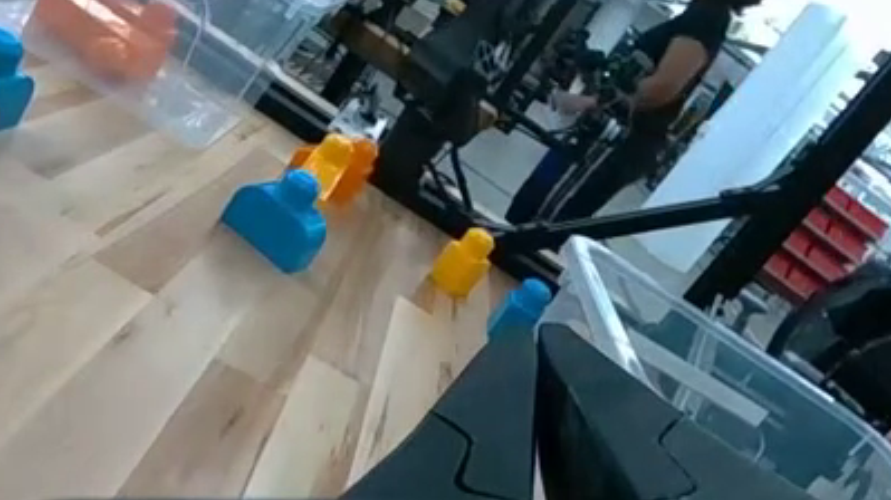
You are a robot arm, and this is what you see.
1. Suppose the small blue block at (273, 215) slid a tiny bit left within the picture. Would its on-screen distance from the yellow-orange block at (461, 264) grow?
Yes
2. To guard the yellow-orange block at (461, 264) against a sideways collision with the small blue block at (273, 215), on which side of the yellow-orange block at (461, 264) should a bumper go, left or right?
Left
